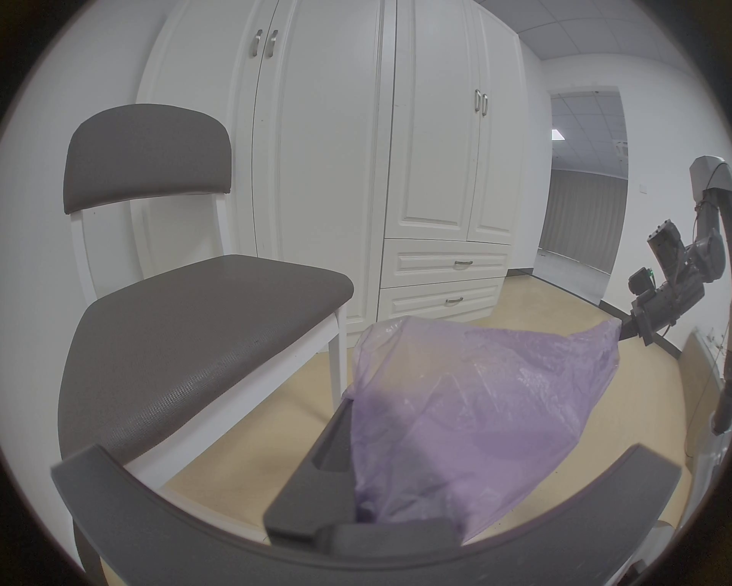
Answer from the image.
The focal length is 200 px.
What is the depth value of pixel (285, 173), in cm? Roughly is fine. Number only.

46

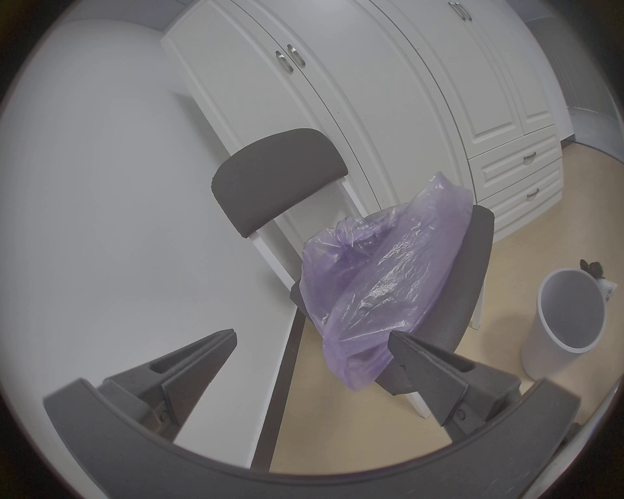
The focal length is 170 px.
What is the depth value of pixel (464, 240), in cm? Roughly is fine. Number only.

21

